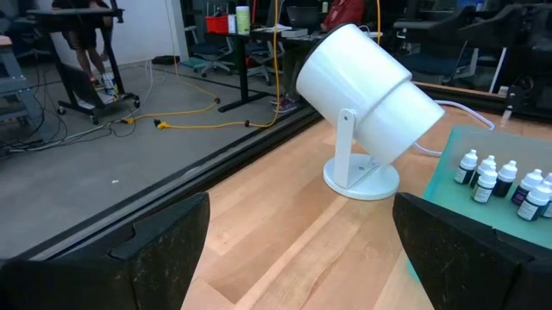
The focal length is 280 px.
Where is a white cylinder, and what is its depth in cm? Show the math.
Location: (354, 78)
Endpoints: (313, 48), (417, 138)
Size in pixels = √((417 − 313)² + (138 − 48)²) = 138 px
Physical size ≈ 14.8 cm
Depth = focal length × physical size ÷ size in pixels = 280 × 14.8 ÷ 138 = 30.0 cm
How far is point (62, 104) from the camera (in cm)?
286.3
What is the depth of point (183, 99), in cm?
310.7
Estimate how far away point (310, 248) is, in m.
0.292
